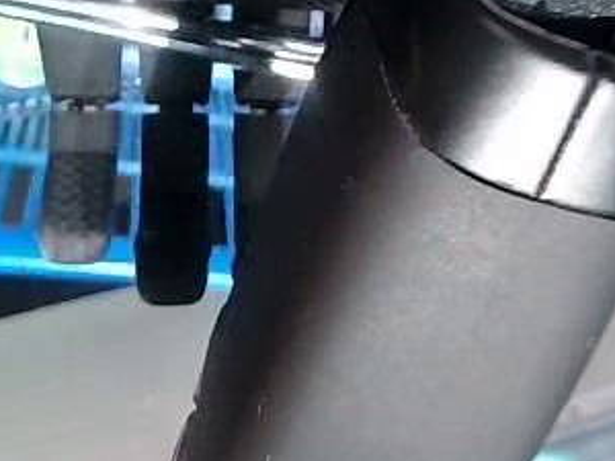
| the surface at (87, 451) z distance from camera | 70.6 centimetres |
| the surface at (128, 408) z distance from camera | 73.9 centimetres |
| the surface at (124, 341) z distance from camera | 78.7 centimetres |
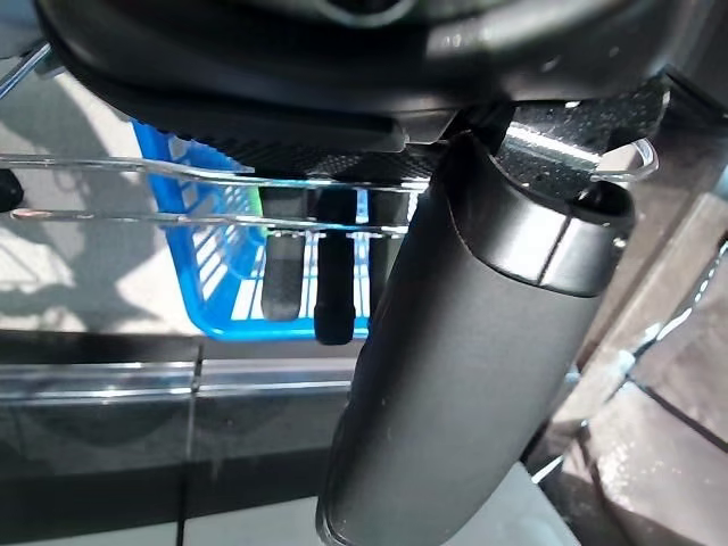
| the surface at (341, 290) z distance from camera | 17.1 centimetres |
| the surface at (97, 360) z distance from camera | 61.2 centimetres |
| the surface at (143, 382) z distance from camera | 52.0 centimetres |
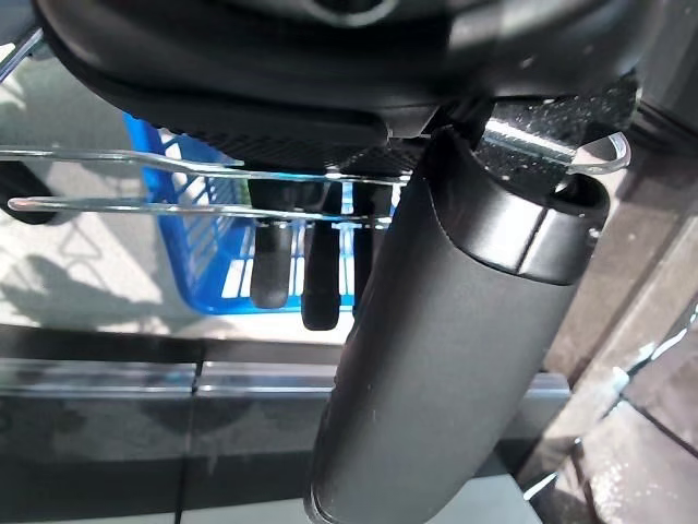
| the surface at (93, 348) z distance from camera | 58.8 centimetres |
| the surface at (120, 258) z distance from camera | 58.8 centimetres |
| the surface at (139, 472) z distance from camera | 59.7 centimetres |
